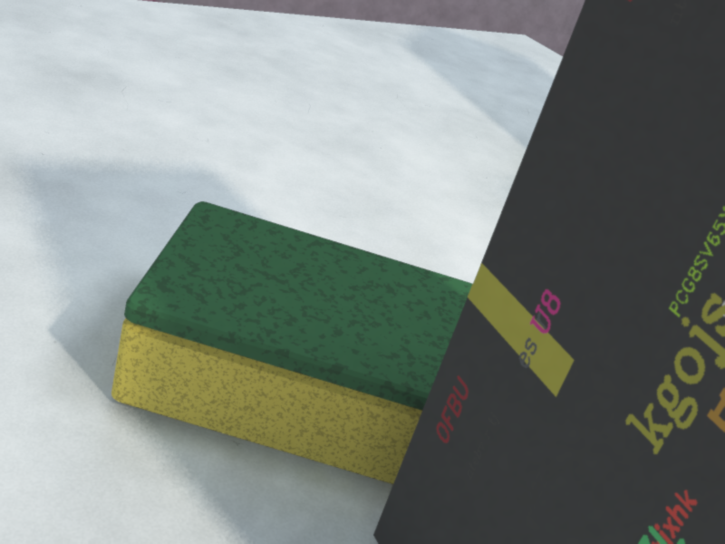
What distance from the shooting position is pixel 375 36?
640 millimetres

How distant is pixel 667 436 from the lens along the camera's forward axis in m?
0.147

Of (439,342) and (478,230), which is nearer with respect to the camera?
(439,342)

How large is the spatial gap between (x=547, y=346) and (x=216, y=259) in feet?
0.393

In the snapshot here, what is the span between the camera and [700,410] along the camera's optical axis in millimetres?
141

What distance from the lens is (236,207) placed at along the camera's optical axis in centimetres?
36.4

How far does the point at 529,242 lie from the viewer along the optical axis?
17.5 centimetres

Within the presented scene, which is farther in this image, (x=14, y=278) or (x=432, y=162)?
(x=432, y=162)

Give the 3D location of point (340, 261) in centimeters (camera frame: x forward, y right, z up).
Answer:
(27.9, -0.7, 0.3)

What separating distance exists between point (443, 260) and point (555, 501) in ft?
0.686

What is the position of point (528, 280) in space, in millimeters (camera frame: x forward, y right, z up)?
(176, 33, -2)

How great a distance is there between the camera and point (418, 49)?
2.105 ft

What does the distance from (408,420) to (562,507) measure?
2.84 inches

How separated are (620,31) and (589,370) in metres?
0.061

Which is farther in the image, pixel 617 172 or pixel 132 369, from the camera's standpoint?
pixel 132 369

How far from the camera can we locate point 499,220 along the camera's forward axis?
0.601 feet

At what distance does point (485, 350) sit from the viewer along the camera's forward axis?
0.188 m
